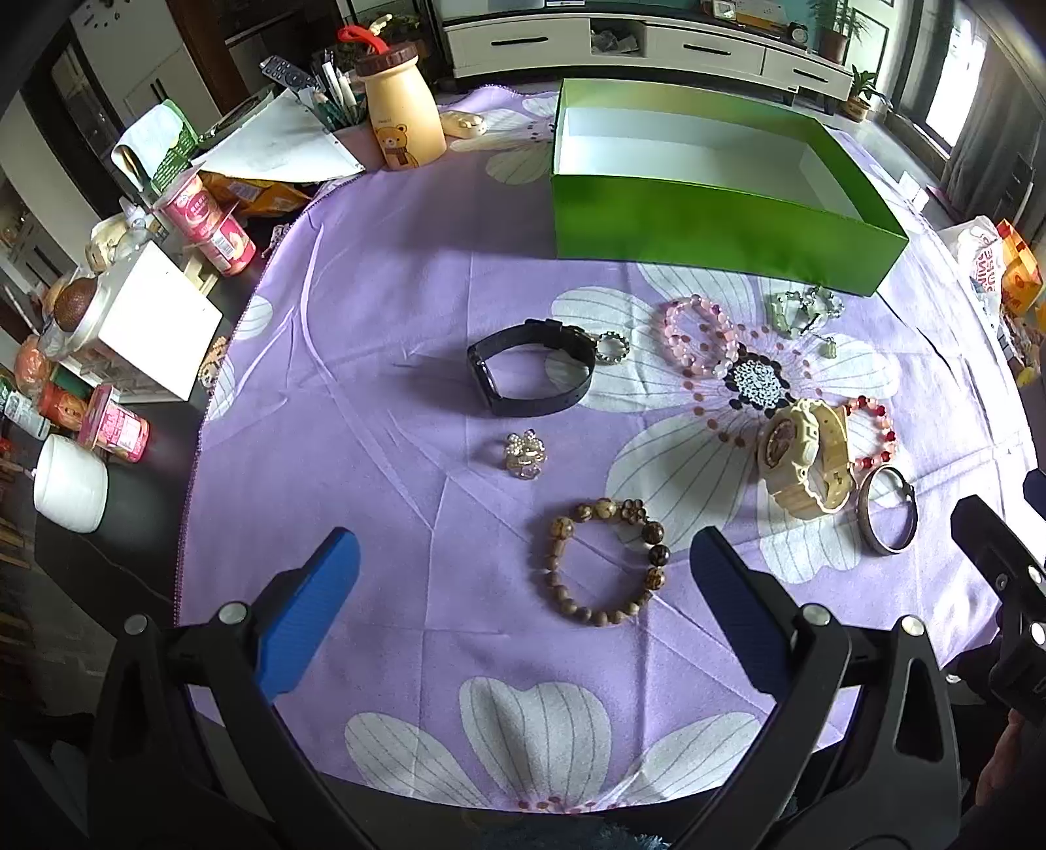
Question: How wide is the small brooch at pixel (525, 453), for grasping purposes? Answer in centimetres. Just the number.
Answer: 2.2

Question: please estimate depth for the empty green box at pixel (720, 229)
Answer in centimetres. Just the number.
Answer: 22.4

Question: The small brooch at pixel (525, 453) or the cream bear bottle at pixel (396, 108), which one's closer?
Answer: small brooch

